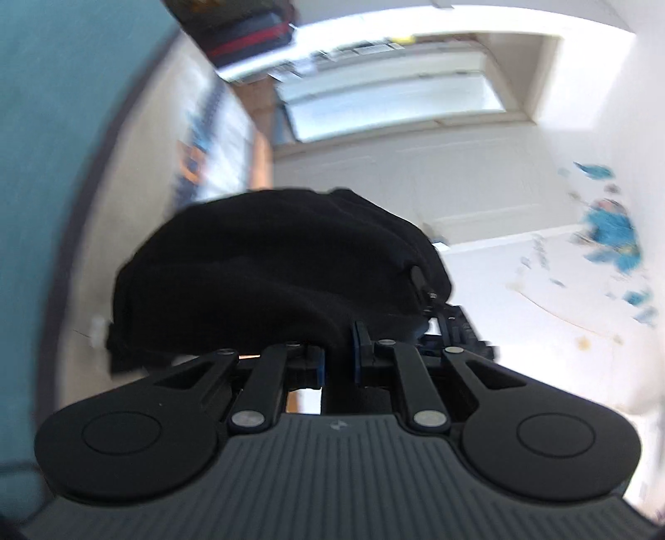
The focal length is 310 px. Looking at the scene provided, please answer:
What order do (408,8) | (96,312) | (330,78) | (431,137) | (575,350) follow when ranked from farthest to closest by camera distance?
1. (330,78)
2. (431,137)
3. (575,350)
4. (408,8)
5. (96,312)

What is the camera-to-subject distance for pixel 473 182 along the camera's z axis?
1.69 meters

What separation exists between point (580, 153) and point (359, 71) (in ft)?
6.23

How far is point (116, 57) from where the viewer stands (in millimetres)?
267

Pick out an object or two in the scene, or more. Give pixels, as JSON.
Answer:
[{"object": "black garment", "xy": [270, 266]}]

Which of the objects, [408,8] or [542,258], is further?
[542,258]

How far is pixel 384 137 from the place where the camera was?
1.92m

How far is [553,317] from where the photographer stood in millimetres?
1409

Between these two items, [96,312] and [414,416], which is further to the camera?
[96,312]

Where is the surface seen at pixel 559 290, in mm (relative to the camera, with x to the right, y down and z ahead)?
(1259, 158, 1437)

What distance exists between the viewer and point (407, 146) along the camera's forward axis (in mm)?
1856

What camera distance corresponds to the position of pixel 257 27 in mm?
899

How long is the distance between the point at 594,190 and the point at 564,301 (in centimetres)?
81.9

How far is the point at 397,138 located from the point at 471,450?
2.06 m

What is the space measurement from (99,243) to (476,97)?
2834mm

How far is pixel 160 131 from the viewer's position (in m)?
0.38

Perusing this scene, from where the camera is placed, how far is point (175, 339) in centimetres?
13.3

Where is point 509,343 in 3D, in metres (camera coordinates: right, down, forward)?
(0.916, 0.434, 1.437)
